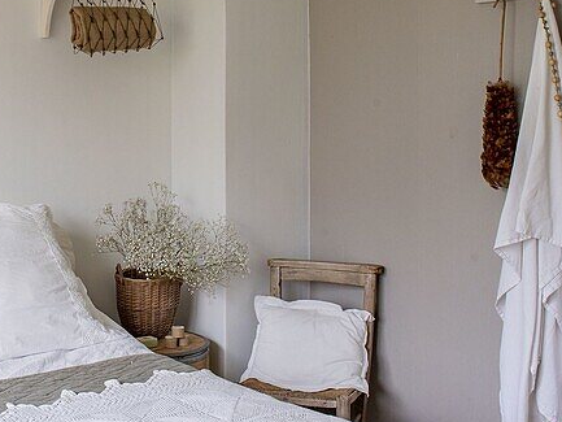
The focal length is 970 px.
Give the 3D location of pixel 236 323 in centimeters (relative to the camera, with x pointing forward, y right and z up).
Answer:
(368, -17, -42)

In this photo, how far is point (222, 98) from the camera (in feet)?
11.7

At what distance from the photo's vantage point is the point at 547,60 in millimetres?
3012

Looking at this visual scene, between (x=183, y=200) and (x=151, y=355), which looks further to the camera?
(x=183, y=200)

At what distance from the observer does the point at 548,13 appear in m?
3.02

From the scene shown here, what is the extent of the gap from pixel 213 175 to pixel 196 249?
334 mm

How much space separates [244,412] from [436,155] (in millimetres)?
1388

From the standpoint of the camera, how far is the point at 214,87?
3.61 metres

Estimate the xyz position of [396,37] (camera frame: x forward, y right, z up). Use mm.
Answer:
(3492, 403, 617)

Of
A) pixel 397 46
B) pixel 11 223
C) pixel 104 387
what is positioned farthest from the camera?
pixel 397 46

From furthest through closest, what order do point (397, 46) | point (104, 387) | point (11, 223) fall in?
1. point (397, 46)
2. point (11, 223)
3. point (104, 387)

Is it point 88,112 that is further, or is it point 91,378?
point 88,112

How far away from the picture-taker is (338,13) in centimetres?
368

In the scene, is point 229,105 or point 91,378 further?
point 229,105

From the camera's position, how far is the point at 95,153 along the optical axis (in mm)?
3590

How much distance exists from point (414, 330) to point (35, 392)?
60.8 inches

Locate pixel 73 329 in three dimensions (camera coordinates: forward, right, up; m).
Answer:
(2.80, -0.60, -0.34)

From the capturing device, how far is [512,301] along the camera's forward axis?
3130mm

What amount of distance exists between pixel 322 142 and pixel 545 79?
1.00 meters

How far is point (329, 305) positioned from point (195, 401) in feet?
4.02

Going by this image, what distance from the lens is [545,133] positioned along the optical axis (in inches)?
119

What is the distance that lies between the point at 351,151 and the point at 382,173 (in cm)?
16

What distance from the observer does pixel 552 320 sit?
3.06 metres
